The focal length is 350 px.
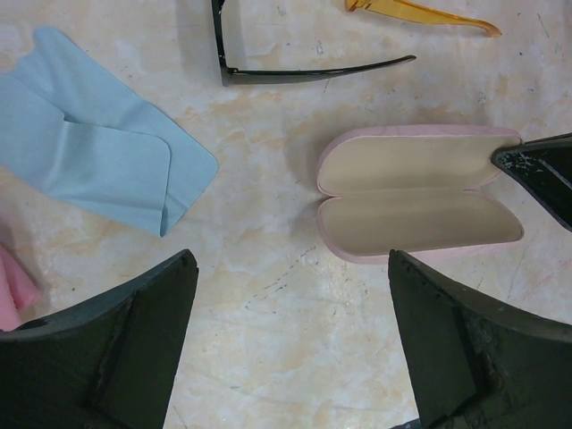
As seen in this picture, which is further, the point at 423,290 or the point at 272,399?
the point at 272,399

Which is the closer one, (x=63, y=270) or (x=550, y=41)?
(x=63, y=270)

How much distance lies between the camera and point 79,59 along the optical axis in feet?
0.715

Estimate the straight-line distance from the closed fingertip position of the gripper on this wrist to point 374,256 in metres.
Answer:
0.091

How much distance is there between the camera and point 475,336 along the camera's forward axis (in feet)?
0.257

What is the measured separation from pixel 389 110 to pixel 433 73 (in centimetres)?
5.4

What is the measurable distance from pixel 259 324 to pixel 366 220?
0.109 meters

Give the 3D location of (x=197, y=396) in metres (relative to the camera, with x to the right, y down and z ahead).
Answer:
(-0.065, 0.128, 0.244)

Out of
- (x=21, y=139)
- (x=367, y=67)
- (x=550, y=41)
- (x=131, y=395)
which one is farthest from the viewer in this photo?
(x=550, y=41)

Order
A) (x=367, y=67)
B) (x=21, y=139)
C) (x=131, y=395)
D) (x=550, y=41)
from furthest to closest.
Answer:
(x=550, y=41) > (x=367, y=67) > (x=21, y=139) > (x=131, y=395)

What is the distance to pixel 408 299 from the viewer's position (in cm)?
12.3

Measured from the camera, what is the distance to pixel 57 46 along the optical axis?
215 mm

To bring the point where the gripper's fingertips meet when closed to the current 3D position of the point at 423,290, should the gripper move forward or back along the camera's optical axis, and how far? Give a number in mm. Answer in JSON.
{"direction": "back", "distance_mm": 39}

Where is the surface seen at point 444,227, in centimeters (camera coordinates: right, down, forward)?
(11.4, 0.9, 25.8)

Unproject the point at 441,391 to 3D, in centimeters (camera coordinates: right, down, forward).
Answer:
(4.2, 4.9, 9.6)

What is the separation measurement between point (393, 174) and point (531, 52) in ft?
0.642

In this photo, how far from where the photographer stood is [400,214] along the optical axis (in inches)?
10.44

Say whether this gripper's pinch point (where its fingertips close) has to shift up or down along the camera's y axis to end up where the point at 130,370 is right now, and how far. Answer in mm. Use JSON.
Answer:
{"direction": "down", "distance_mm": 21}

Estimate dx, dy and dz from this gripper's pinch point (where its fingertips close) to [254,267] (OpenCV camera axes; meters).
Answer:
(-0.027, 0.019, 0.104)

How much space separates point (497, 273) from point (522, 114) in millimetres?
147

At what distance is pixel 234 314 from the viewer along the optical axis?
250 millimetres

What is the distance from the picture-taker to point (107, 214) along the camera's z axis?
22.3cm

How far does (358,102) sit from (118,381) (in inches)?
9.72

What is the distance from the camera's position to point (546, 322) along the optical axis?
3.01 inches

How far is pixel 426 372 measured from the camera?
0.107m

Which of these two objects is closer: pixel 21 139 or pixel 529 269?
pixel 21 139

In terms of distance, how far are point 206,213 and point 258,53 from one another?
4.75 inches
